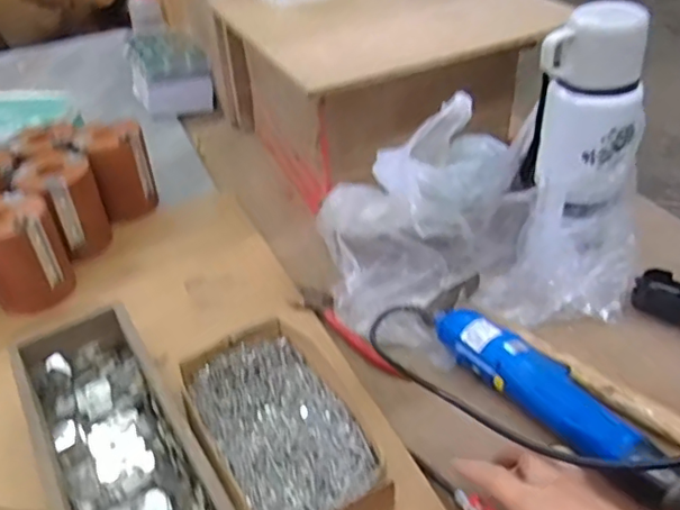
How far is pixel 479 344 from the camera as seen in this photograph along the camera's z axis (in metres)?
0.54

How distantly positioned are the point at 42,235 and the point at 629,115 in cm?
53.8

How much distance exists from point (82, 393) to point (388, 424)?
0.826 feet

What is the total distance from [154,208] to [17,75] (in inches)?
22.91

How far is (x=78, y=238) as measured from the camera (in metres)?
0.68

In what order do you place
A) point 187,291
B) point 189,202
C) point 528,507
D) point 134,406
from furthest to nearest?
point 189,202 > point 187,291 > point 134,406 > point 528,507

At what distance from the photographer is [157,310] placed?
62.8cm

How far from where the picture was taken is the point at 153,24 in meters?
1.14

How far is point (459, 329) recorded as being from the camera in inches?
22.22

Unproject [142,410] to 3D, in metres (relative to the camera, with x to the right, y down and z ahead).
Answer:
(-0.159, 0.125, 0.503)

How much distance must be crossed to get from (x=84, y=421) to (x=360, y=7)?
1.768 feet

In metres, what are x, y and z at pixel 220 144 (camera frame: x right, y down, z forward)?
(-0.171, -0.159, 0.904)

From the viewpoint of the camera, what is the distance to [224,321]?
0.62 meters

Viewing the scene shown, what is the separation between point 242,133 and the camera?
92.6 centimetres

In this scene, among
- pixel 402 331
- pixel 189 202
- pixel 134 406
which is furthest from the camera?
pixel 189 202

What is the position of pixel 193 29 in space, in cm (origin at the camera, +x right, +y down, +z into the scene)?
(-23.1, -35.6, 99.3)

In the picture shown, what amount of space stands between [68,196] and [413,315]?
37.4cm

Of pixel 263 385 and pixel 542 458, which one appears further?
pixel 263 385

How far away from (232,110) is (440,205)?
1.487 ft

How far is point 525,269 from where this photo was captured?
64.2 centimetres

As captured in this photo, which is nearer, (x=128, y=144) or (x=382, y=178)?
(x=382, y=178)

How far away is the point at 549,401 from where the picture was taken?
50.2 centimetres

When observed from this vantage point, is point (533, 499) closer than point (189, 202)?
Yes
